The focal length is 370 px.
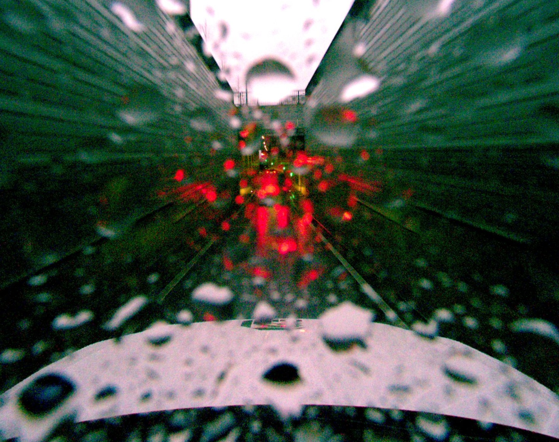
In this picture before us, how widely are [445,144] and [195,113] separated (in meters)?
7.82

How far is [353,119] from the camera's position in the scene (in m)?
11.2

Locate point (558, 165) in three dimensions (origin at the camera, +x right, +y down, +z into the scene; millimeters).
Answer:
(2493, -502, 3417)

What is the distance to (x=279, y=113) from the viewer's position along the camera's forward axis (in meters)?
26.8

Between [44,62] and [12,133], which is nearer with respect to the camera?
[12,133]

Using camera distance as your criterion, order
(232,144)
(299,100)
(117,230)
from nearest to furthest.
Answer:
(117,230) → (232,144) → (299,100)

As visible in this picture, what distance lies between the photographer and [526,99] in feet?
12.2

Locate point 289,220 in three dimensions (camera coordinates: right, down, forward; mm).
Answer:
(480, -85, 21374)

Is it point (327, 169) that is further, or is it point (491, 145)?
point (327, 169)

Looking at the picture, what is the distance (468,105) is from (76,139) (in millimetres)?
4911

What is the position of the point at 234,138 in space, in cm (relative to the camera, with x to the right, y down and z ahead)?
(-297, -535, 2381)

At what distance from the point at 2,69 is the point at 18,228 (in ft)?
4.49

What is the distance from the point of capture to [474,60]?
4536 mm

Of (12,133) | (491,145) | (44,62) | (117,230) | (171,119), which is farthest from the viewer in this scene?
(171,119)

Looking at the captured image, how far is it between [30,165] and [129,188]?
242cm

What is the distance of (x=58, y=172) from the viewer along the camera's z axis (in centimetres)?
387

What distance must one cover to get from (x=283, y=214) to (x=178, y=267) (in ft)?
48.5

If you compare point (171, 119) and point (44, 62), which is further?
point (171, 119)

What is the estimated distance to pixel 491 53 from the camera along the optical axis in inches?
164

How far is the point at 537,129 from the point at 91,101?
500cm

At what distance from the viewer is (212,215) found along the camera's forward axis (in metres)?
13.9

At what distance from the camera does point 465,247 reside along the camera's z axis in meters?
5.24

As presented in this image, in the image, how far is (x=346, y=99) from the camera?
12044mm
